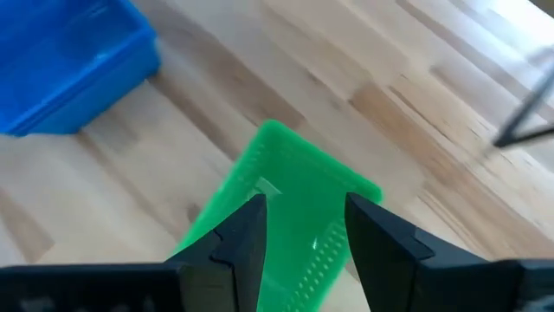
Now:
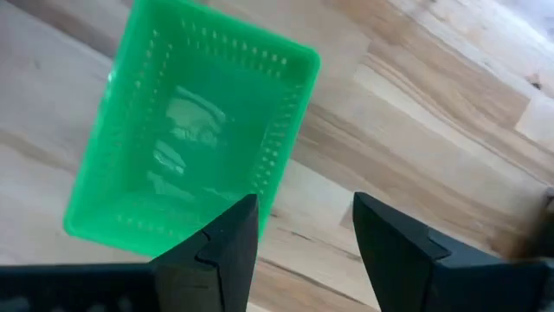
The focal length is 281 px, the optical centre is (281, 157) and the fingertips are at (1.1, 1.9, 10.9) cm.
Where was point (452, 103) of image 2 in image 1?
[492, 244]
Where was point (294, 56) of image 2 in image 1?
[362, 187]
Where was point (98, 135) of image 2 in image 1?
[206, 213]
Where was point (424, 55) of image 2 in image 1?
[475, 201]
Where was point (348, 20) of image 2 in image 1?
[410, 158]
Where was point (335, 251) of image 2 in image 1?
out of view
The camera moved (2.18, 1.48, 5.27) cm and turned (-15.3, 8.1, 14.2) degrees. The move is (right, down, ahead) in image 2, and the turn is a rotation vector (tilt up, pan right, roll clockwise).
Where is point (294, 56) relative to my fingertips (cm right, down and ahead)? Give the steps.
Same point in image 1: (362, 187)
Lens distortion: small
Corrected for the turn = (362, 187) rotated by (15.3, -8.1, -14.2) degrees = (317, 97)
Parallax in y = 97 - 56 = 41 px
Pixels from centre = 97 - 157 = -60 px
Depth = (focal length · move down - pixels from centre · move ahead) / parallax = (281 · 1.48 - (-60) · 5.27) / 41 = (415.88 - (-316.2)) / 41 = 732.08 / 41 = 17.9 cm
Right of the camera = (x - centre x) · depth / focal length = (294 - 281) · 17.9 / 281 = 0.8 cm
Down from the camera = (y - centre y) · depth / focal length = (56 - 157) · 17.9 / 281 = -6.4 cm
From the fingertips = (right, down, depth) - fingertips = (0.8, -6.4, 17.9) - (1.1, 1.9, 10.9) = (-0.3, -8.3, 7.0) cm
Would closing now pinch that exact spot? no
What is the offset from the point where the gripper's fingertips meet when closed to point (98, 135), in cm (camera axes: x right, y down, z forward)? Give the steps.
Same point in image 1: (206, 213)
Lens distortion: small
Corrected for the turn = (206, 213) rotated by (15.3, -8.1, -14.2) degrees = (172, 161)
Parallax in x = 172 - 98 = 74 px
Pixels from centre = 172 - 281 = -109 px
Depth = (focal length · move right - pixels from centre · move ahead) / parallax = (281 · 2.18 - (-109) · 5.27) / 74 = (612.58 - (-574.43)) / 74 = 1187.01 / 74 = 16.0 cm
Right of the camera = (x - centre x) · depth / focal length = (98 - 281) · 16.0 / 281 = -10.4 cm
Down from the camera = (y - centre y) · depth / focal length = (135 - 157) · 16.0 / 281 = -1.3 cm
From the fingertips = (right, down, depth) - fingertips = (-10.4, -1.3, 16.0) - (1.1, 1.9, 10.9) = (-11.5, -3.2, 5.1) cm
Would closing now pinch that exact spot? no
